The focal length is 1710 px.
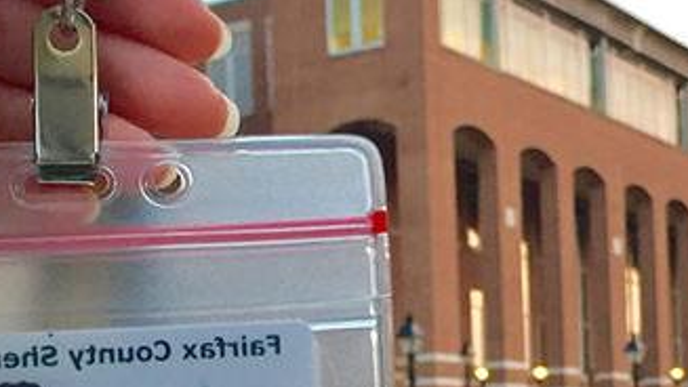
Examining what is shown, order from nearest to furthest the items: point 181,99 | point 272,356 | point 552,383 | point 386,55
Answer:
point 272,356 < point 181,99 < point 386,55 < point 552,383

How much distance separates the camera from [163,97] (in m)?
1.73

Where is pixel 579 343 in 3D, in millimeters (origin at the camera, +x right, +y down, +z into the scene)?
(9333, 5948, 67099)

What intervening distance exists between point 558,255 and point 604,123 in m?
7.36

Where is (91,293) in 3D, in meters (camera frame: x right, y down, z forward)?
(-0.21, 0.08, 1.39)

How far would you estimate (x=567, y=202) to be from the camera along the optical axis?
66.2 meters

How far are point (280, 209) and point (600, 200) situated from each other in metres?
70.0

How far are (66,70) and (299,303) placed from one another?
0.27 m

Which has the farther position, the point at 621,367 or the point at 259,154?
the point at 621,367

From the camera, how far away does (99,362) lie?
4.46 feet

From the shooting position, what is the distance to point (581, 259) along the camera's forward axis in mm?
75255

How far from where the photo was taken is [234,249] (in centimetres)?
142

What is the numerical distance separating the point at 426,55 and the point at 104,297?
54.3m

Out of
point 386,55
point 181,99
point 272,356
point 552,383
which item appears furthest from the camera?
point 552,383

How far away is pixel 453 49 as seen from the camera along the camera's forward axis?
57.8 m

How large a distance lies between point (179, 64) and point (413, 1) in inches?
2129

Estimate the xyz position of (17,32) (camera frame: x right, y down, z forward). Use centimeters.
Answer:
(-33, -16, 175)

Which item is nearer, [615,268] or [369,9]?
[369,9]

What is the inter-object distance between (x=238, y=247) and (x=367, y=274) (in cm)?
11

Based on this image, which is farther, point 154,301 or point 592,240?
point 592,240

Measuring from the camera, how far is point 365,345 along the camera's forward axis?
1.38 m

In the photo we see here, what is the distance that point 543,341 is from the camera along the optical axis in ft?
219

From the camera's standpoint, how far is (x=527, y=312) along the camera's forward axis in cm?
7239
